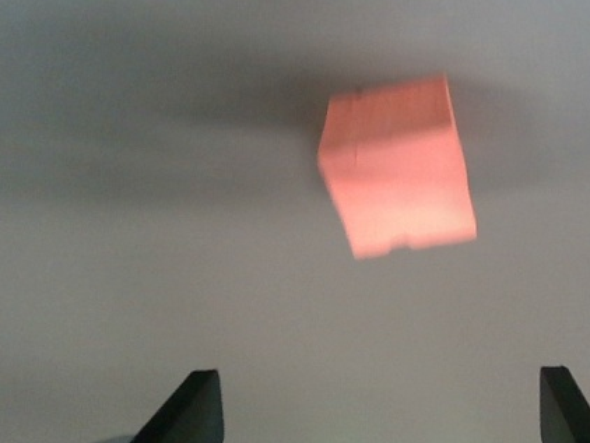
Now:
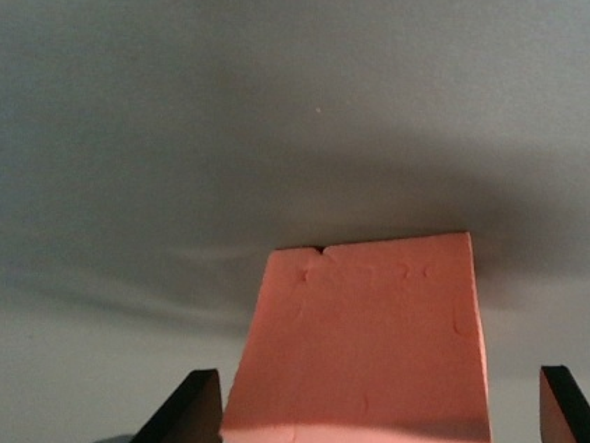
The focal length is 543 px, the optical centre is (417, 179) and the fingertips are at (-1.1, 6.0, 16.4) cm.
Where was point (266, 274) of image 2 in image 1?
[330, 102]
